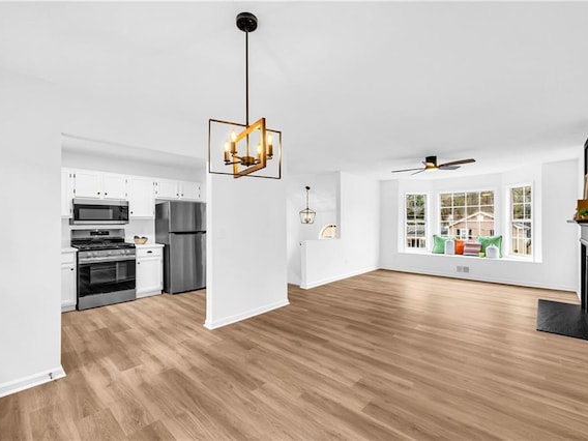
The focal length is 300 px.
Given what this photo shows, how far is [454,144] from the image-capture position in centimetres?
473

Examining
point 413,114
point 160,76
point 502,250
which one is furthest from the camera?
point 502,250

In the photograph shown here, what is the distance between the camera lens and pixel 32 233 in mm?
2491

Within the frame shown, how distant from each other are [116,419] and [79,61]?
2599 millimetres

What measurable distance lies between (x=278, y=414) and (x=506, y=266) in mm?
6383

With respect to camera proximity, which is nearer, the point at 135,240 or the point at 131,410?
the point at 131,410

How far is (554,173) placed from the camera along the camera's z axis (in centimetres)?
591

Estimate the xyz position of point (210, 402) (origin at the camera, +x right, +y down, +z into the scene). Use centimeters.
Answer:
(-62, 135, 223)

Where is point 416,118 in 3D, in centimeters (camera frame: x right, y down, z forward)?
(141, -118, 358)

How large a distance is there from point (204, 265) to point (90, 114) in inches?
140

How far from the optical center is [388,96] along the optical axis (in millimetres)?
2974

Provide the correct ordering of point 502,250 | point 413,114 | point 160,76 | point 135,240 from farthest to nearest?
1. point 502,250
2. point 135,240
3. point 413,114
4. point 160,76

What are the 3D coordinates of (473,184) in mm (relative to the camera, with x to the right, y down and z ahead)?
(4322, -861, 7515)

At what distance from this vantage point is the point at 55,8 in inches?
66.3

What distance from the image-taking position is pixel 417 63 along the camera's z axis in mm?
2352

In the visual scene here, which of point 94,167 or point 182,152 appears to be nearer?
point 182,152

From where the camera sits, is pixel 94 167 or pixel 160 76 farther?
pixel 94 167

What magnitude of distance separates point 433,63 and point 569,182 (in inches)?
207

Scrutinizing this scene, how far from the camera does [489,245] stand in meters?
7.04

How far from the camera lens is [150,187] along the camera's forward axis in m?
5.54

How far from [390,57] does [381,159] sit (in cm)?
364

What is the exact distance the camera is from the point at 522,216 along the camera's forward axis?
6.72m

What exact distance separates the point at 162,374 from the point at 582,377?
3.59m
